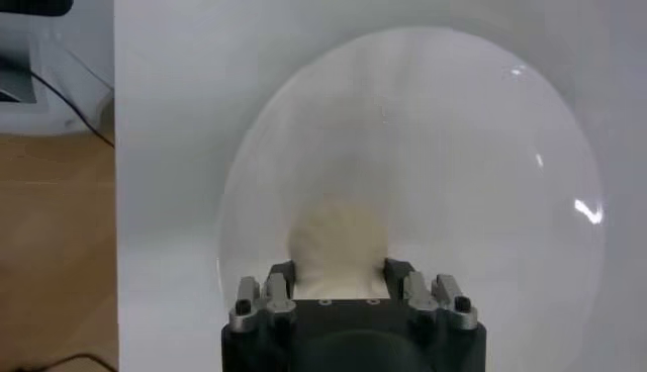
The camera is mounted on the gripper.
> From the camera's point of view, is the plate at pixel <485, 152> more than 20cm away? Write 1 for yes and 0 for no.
1
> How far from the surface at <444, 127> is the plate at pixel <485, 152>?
4.2cm
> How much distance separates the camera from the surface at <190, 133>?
23.7cm
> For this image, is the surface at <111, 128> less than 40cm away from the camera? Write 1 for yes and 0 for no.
0
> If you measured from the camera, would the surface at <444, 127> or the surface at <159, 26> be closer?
The surface at <159, 26>
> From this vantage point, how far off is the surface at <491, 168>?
27.4cm
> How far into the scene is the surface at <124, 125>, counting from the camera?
23.0cm
